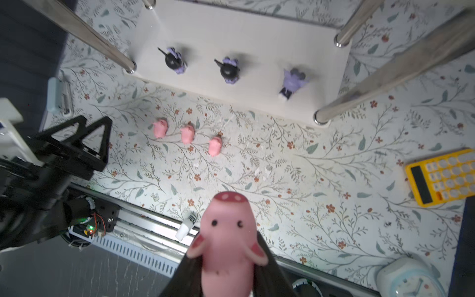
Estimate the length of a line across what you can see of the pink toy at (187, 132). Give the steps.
True size ≈ 4.4 cm
Edges: (187, 125), (189, 143)
Size in pixels = √((189 - 187)² + (143 - 125)²) = 18 px
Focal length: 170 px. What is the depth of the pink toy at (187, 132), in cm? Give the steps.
Depth = focal length × true size / size in pixels = 170 × 4.4 / 18 = 41.6 cm
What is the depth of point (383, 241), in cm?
36.7
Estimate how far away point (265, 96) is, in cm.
36.2
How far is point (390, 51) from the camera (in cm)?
39.1
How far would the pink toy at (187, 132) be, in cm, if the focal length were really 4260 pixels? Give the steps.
Depth = focal length × true size / size in pixels = 4260 × 4.4 / 18 = 1041.3 cm
